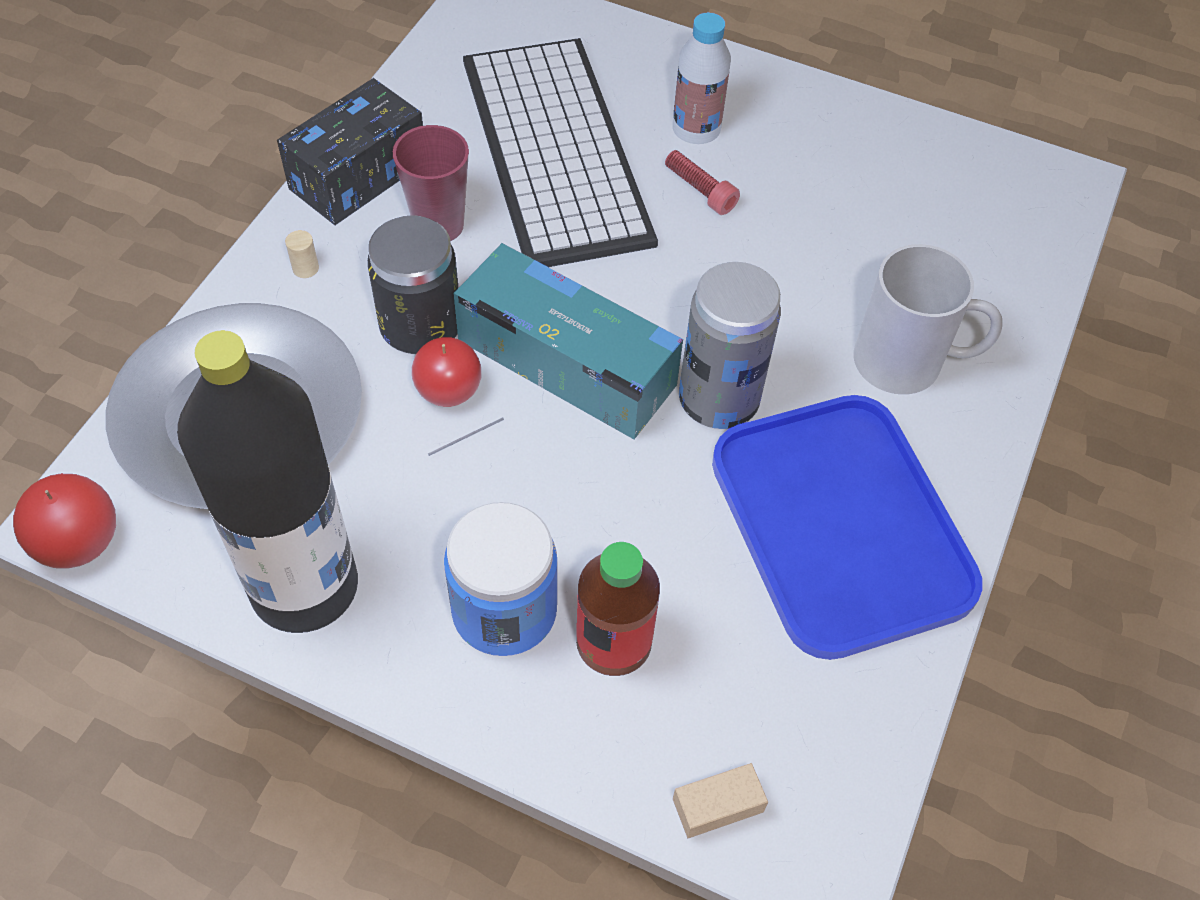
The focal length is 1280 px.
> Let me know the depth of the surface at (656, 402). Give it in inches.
44.3
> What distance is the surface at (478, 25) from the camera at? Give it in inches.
55.8
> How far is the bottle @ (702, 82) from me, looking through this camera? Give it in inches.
49.5
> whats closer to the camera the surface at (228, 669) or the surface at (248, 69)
surface at (228, 669)
